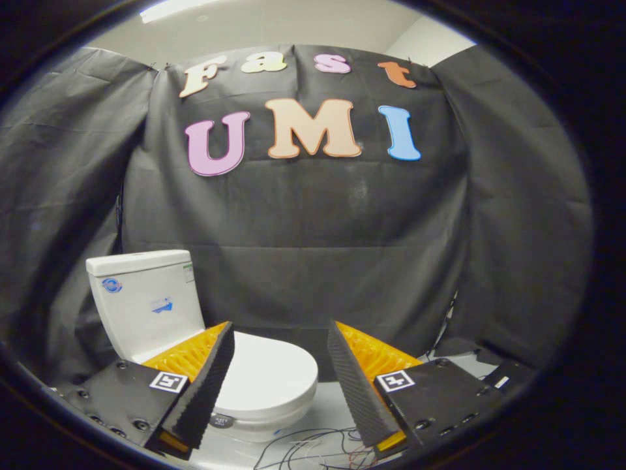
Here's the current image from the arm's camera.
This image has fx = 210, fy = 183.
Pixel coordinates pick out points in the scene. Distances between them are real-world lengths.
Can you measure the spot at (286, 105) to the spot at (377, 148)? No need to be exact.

Around 0.38 metres.

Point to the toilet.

(266, 373)

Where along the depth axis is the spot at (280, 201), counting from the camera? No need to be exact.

Around 0.72 metres.

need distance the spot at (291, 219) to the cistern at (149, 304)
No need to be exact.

Around 0.55 metres.

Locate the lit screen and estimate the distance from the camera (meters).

Not in frame.

